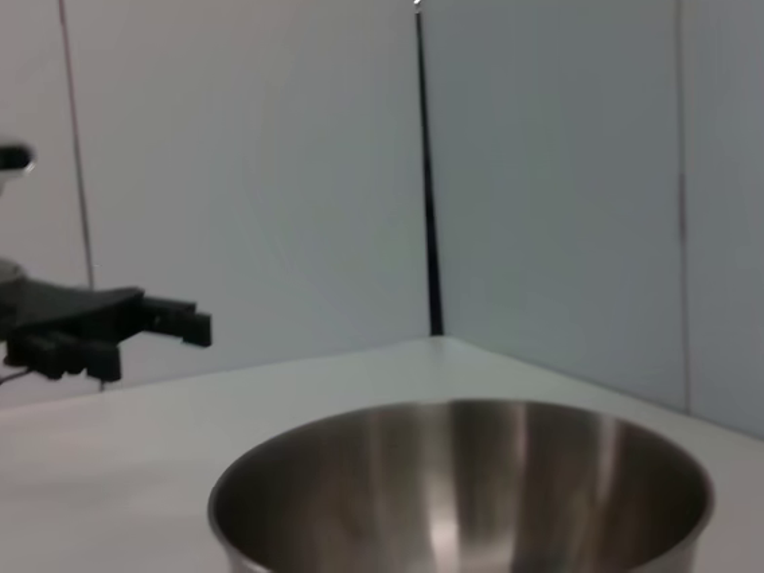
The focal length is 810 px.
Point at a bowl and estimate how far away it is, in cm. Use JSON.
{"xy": [467, 478], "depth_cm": 46.4}
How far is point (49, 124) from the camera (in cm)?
82.3
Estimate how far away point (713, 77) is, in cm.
64.4
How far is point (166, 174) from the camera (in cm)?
88.4
